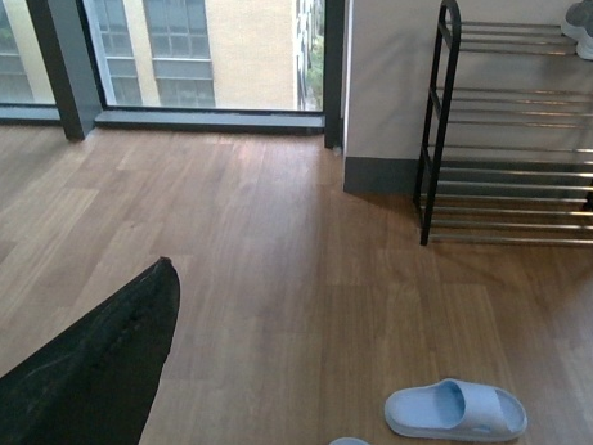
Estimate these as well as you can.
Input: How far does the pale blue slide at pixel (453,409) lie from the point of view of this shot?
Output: Maybe 832mm.
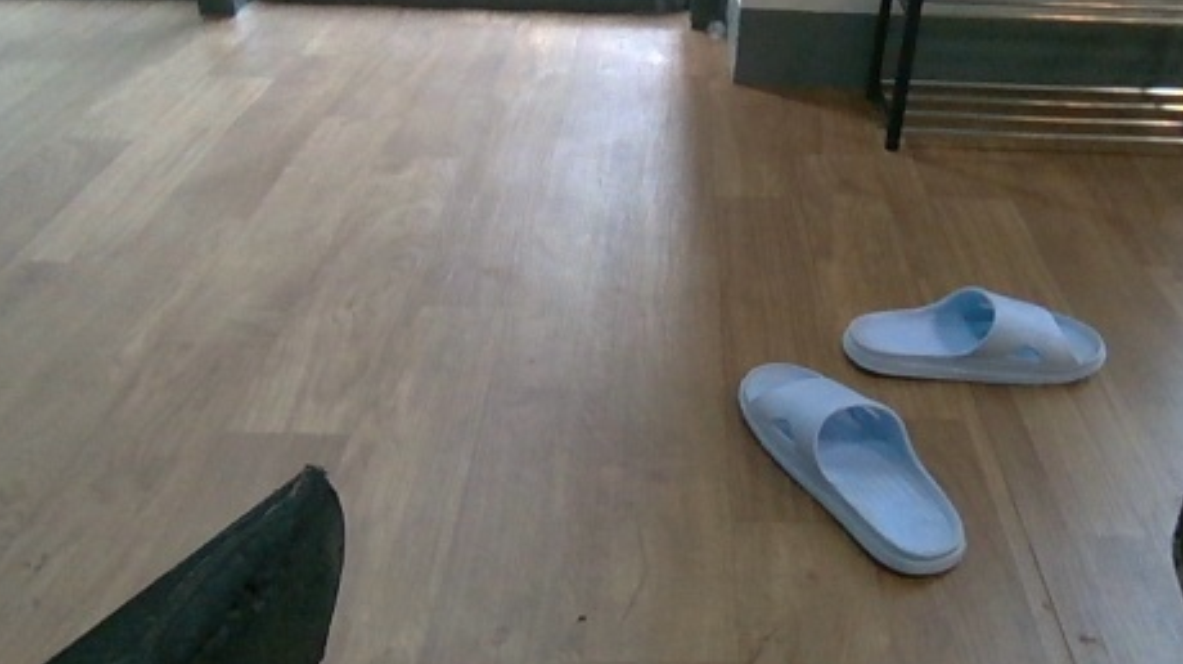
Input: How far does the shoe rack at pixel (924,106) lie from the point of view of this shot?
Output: Maybe 1517mm.
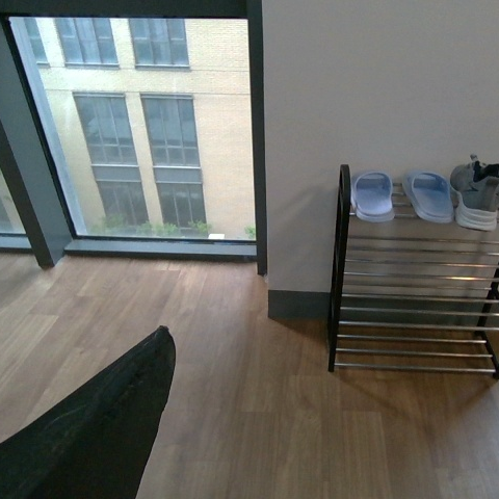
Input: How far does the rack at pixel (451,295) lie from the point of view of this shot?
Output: Maybe 1258mm.
